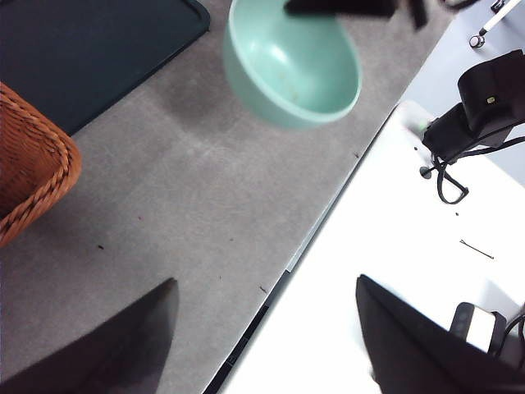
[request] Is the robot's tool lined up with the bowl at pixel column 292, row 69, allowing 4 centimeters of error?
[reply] No
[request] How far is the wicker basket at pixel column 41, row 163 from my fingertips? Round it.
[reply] 27 centimeters
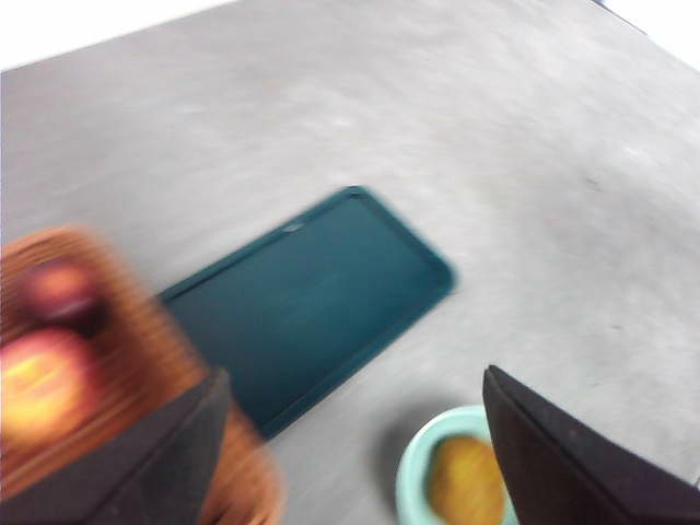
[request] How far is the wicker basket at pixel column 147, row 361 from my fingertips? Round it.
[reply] 32 centimeters
